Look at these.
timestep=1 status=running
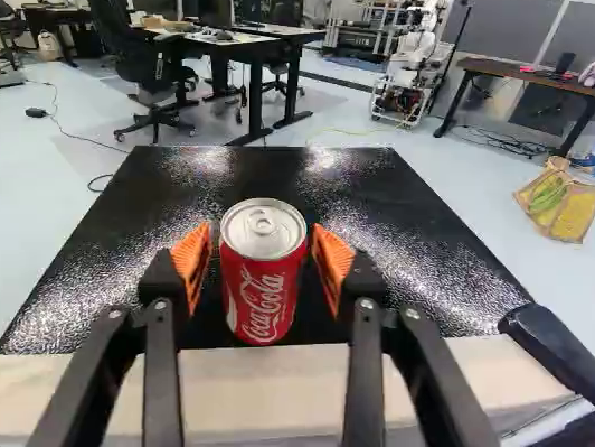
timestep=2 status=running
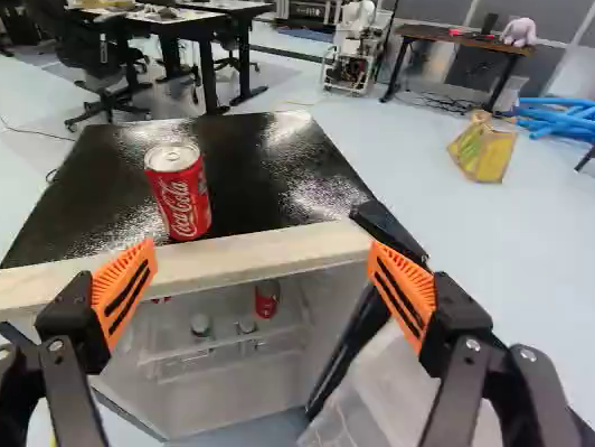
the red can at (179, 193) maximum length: 11.0 cm
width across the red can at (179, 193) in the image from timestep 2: 5.3 cm
